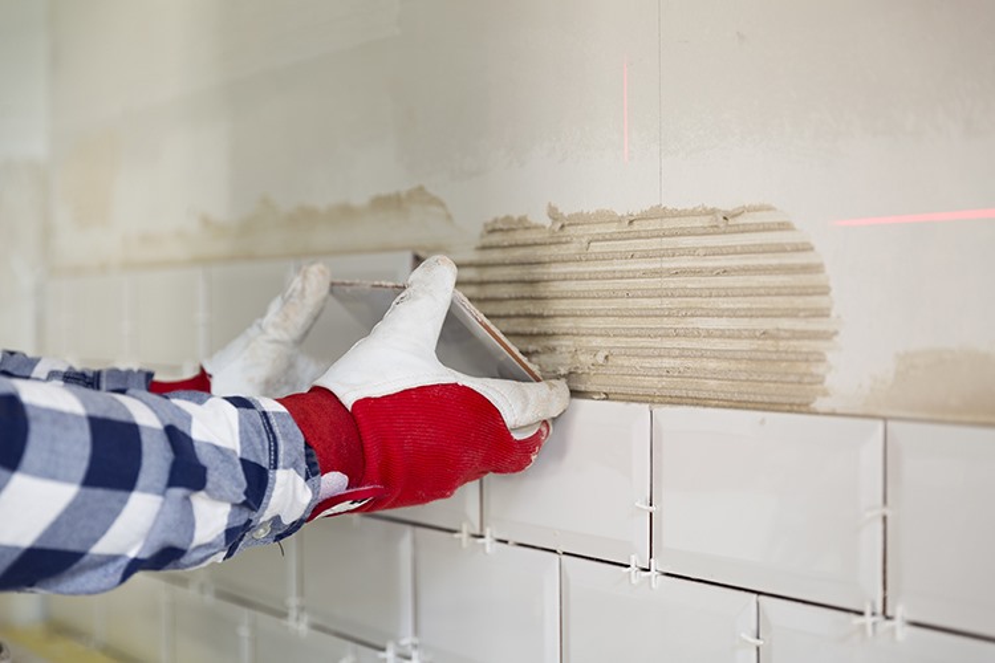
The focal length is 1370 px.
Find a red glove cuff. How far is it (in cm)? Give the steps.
Pixel: (328, 431)
Endpoints: (301, 394), (360, 479)
Span in the image = sqrt((360 - 301)^2 + (479 - 394)^2) = 103 px
Actual span ≈ 7.2 cm
Distance = focal length * actual span / span in the image = 1370 * 7.2 / 103 = 95.8 cm
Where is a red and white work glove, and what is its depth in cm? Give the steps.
Pixel: (415, 413)
Endpoints: (309, 442), (561, 381)
Span in the image = sqrt((561 - 309)^2 + (442 - 381)^2) = 259 px
Actual span ≈ 18.7 cm
Distance = focal length * actual span / span in the image = 1370 * 18.7 / 259 = 98.9 cm
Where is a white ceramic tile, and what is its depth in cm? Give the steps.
Pixel: (772, 503)
Endpoints: (656, 466), (881, 537)
Span in the image = sqrt((881 - 656)^2 + (537 - 466)^2) = 236 px
Actual span ≈ 17.6 cm
Distance = focal length * actual span / span in the image = 1370 * 17.6 / 236 = 102.2 cm
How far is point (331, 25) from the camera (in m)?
1.357
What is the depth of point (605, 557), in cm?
111.2
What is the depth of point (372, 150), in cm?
132.3
